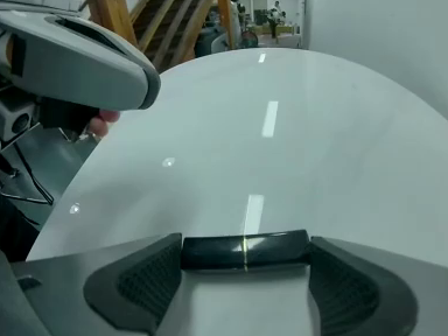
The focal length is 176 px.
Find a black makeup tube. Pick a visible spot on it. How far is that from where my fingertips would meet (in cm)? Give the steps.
Where the fingertips would meet: pixel (234, 235), depth ≈ 10.7 cm
Black makeup tube: pixel (244, 249), depth ≈ 7.3 cm
Forward = object depth - fingertip depth = 7.3 - 10.7 = -3.4 cm
Right of the fingertips ≈ 0.6 cm
Down from the fingertips ≈ -0.9 cm
Distance = √(forward² + right² + down²) = √((-3.4)² + 0.6² + (-0.9)²) = 3.6 cm
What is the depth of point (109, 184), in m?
0.165
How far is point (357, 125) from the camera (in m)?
0.203
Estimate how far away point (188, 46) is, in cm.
165.1
